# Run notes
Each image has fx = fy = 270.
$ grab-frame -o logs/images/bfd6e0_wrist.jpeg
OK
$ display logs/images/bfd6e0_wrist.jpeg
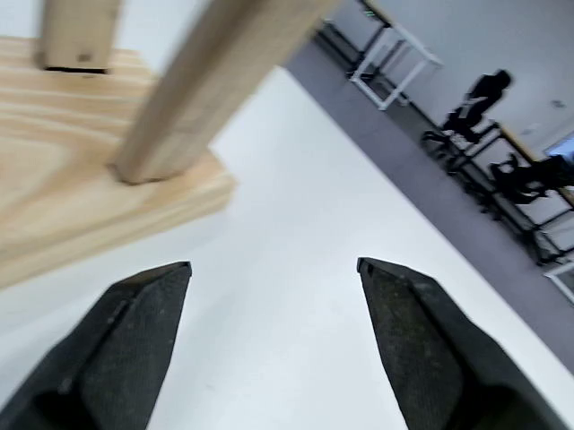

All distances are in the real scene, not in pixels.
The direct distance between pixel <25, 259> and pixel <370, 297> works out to 14.2 cm.
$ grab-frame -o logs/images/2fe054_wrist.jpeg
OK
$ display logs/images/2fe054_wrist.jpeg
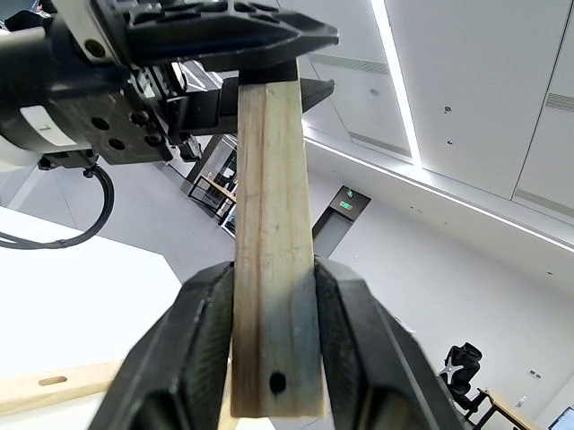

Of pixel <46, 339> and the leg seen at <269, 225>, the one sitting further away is pixel <46, 339>.
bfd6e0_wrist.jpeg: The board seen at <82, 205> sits 12.9 cm from the camera.
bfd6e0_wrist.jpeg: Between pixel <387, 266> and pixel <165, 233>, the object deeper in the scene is pixel <165, 233>.
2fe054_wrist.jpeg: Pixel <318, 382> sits 8.1 cm from the camera.
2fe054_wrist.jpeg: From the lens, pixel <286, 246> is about 9.7 cm away.
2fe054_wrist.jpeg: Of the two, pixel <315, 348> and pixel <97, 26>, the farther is pixel <97, 26>.
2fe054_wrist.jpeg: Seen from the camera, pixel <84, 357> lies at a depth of 38.8 cm.
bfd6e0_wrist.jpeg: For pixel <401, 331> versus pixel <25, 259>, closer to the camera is pixel <401, 331>.
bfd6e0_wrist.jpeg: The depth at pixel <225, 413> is 13.9 cm.
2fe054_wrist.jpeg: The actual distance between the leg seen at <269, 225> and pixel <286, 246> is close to 1.1 cm.
